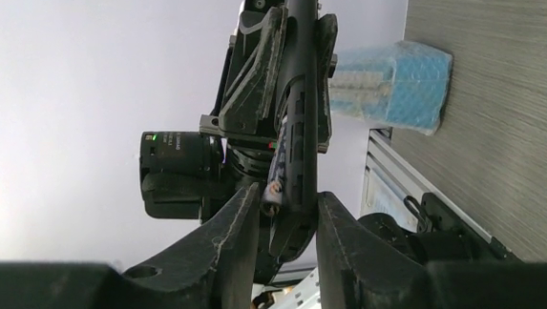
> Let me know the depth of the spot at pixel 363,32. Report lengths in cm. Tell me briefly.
66.7 cm or so.
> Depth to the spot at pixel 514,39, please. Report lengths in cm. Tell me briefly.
It's about 38.1 cm away.
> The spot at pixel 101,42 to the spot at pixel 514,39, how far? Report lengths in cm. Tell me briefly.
Approximately 53.3 cm.
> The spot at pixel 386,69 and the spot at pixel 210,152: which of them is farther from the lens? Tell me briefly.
The more distant is the spot at pixel 386,69.
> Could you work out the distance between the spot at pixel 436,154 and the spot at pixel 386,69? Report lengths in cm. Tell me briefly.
13.6 cm
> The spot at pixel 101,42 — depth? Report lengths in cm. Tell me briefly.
Estimated at 60.8 cm.
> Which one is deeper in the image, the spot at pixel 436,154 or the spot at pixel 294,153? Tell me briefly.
Probably the spot at pixel 436,154.
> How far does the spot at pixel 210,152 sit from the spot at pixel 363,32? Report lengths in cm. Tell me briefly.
~44.4 cm
